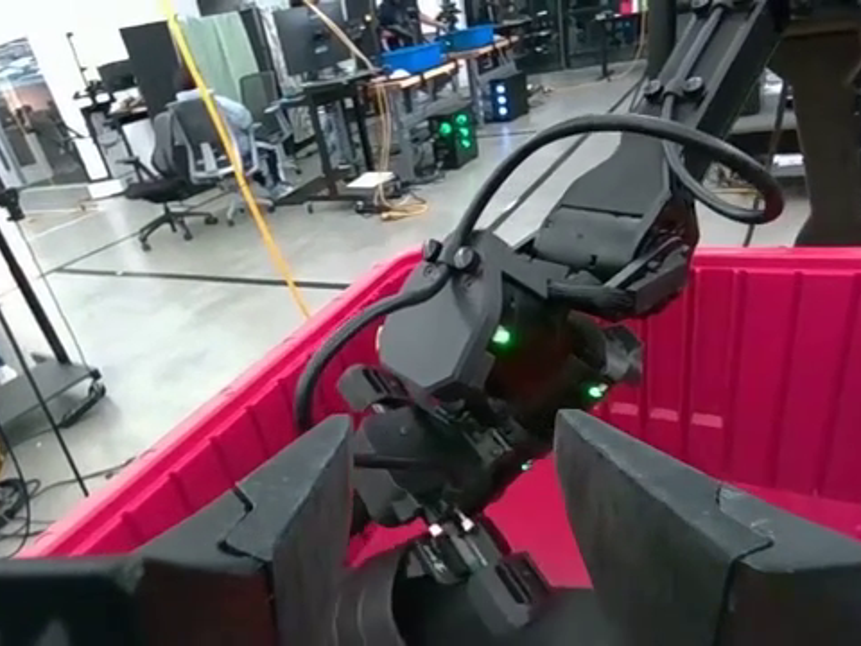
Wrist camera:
What's the forward offset of the bin located at <797, 393> from the fingertips along the tool axis? (Unit: centimeters) Digits only.
28.7
What direction, left or right, puts the gripper in line with the bin located at <797, 393>?
right
